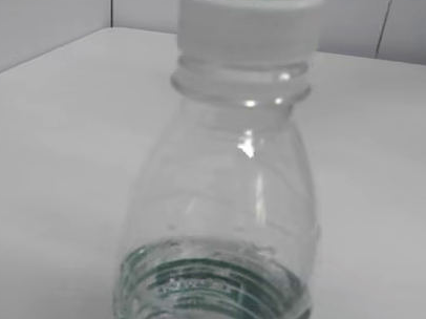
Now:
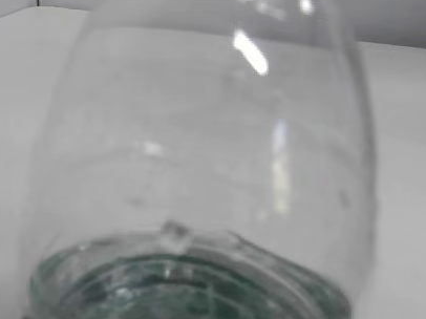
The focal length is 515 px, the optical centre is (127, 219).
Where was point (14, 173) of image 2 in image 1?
[94, 189]
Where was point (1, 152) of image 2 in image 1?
[84, 171]
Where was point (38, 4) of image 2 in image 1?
[111, 25]
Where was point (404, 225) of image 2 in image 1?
[424, 244]
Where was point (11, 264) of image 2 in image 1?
[94, 264]
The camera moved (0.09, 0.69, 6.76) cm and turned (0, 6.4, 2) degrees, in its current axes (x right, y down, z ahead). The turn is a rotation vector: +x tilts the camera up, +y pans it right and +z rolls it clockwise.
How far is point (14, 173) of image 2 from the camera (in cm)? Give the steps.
Same point in image 1: (94, 189)
Lens distortion: small
With the camera's turn undone = (94, 189) rotated by (0, -6.4, -2) degrees = (35, 191)
Parallax in x = 35 - 14 = 21 px
Pixels from centre = 35 - 127 = -92 px
Depth = (focal length * move right - pixels from centre * move ahead) / parallax = (515 * 0.09 - (-92) * 6.76) / 21 = (46.35 - (-621.92)) / 21 = 668.27 / 21 = 31.8 cm
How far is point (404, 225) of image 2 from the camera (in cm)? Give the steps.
Same point in image 1: (424, 244)
Lens distortion: small
With the camera's turn undone = (424, 244) rotated by (0, -6.4, -2) degrees = (352, 234)
Parallax in x = 352 - 404 = -52 px
Pixels from centre = 352 - 127 = 225 px
Depth = (focal length * move right - pixels from centre * move ahead) / parallax = (515 * 0.09 - 225 * 6.76) / (-52) = (46.35 - 1521) / (-52) = -1474.65 / (-52) = 28.4 cm
